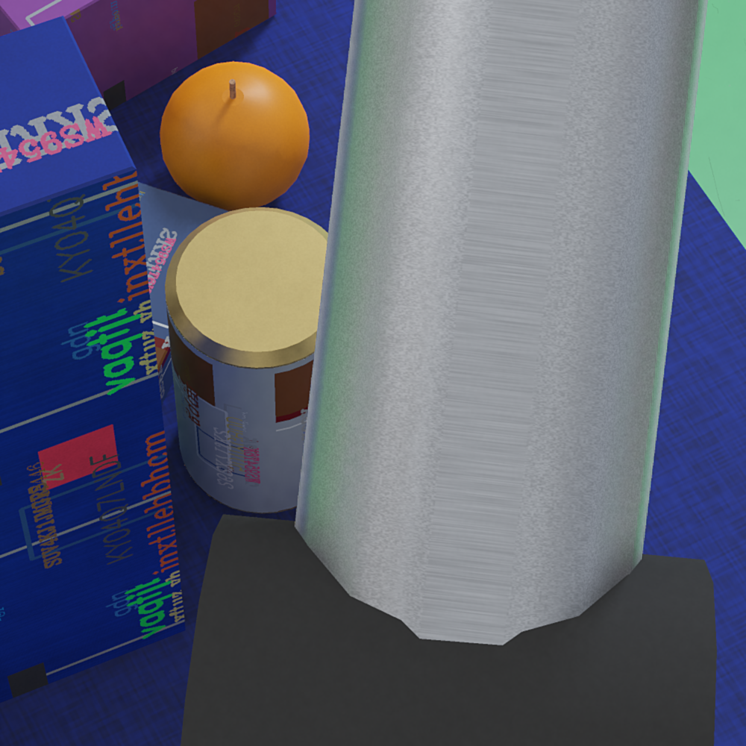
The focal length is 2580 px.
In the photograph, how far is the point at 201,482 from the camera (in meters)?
0.99

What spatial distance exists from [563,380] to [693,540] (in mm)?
624

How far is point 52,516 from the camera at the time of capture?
2.781ft

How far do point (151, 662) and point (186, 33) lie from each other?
0.28 meters

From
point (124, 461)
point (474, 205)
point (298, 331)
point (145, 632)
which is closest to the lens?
point (474, 205)

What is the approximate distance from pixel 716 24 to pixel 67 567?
1.25 meters

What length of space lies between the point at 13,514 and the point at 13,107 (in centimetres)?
17.5

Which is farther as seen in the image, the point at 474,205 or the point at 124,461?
the point at 124,461

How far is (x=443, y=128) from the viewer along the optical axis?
1.244 ft

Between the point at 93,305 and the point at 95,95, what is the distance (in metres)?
0.07

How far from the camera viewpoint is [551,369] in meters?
0.38

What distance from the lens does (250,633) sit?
37.9cm

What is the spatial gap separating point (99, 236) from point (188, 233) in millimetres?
304

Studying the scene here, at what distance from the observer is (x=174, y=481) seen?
3.284 ft

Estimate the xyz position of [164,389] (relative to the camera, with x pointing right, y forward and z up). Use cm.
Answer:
(-8.2, 101.2, -0.7)

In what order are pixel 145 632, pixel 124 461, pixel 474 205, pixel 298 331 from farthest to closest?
pixel 145 632 > pixel 298 331 > pixel 124 461 > pixel 474 205

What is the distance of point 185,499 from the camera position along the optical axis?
39.26 inches

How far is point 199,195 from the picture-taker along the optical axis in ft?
3.40

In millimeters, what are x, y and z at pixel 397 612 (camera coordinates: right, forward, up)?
(4, 381, -35)

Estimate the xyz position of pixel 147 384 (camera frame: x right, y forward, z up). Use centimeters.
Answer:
(-7.0, 80.1, -0.4)

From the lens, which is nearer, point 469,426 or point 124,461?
point 469,426

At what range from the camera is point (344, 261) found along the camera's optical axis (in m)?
0.39

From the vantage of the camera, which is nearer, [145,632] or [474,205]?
[474,205]
